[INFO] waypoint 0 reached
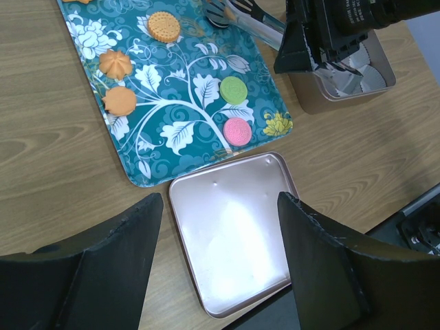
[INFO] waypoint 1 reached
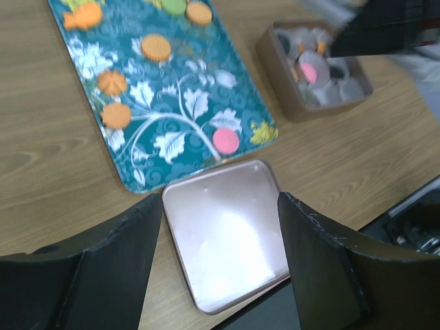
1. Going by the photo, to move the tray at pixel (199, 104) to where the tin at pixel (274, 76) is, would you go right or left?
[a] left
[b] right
b
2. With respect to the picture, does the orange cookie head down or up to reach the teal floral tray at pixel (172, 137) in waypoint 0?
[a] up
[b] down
b
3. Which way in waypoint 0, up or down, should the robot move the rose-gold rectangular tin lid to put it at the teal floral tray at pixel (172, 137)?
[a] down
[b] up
b
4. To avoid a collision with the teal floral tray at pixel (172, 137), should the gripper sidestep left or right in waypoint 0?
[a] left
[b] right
b
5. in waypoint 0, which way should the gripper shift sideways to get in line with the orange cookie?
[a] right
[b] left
b
